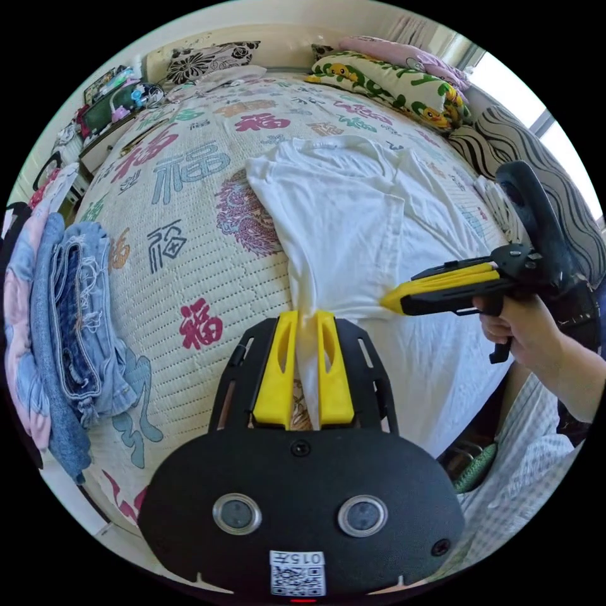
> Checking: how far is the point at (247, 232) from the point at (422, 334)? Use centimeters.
28.4 cm
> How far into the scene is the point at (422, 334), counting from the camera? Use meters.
0.219 m
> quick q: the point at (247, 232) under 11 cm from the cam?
No
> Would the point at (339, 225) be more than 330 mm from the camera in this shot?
No
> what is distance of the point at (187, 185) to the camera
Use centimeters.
23.8 cm
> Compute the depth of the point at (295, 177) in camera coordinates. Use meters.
0.261 m
